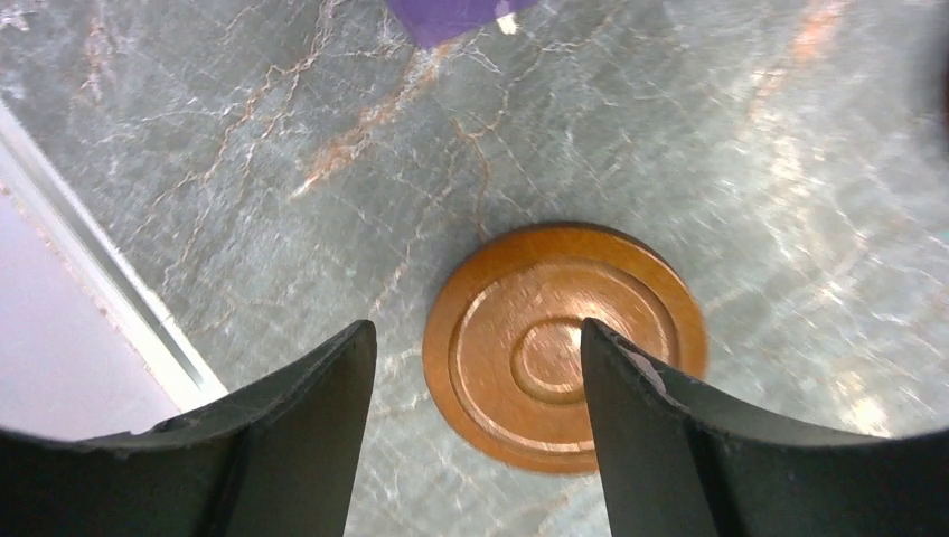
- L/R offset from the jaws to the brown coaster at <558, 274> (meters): 0.031 right
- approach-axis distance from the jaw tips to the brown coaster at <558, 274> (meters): 0.032
